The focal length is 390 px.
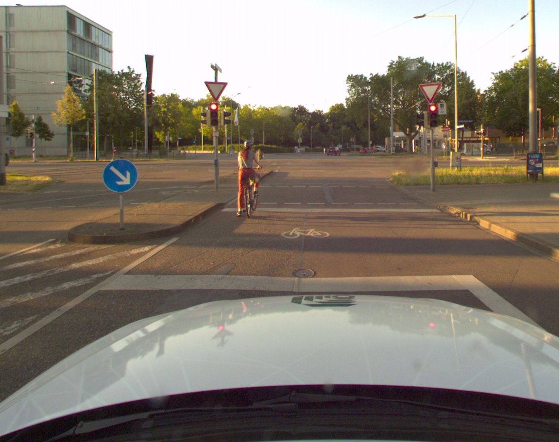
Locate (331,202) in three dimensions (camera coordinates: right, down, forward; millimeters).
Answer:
(1604, -572, 11638)

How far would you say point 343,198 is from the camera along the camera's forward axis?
1243 cm

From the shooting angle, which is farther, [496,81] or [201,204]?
[496,81]

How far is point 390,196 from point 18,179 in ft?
61.5

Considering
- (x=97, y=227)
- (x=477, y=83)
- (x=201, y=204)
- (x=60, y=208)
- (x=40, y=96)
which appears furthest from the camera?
(x=40, y=96)

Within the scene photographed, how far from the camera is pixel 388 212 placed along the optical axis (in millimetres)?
9513

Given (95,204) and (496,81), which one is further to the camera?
(496,81)

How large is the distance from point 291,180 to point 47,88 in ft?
228

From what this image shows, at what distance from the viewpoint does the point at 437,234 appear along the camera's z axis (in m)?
7.01

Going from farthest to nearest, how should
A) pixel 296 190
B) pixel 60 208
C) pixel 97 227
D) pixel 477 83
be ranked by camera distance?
pixel 477 83
pixel 296 190
pixel 60 208
pixel 97 227

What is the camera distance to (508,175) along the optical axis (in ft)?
58.1

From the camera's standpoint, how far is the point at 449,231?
7.25m

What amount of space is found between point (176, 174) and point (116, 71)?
59.7m

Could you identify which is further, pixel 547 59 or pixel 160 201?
pixel 547 59

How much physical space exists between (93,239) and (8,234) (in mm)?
2450

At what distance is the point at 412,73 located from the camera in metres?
58.3

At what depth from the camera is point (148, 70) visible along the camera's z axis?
69.9 meters

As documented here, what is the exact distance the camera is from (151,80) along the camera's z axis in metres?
70.5

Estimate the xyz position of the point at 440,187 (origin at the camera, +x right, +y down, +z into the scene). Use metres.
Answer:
(6.23, -1.23, 14.49)

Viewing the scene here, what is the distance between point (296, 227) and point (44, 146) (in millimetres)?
77511

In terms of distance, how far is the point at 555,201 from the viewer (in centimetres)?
965

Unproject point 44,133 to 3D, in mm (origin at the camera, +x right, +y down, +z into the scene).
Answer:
(-37578, -14279, 65441)

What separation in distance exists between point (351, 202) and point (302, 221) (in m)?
3.42
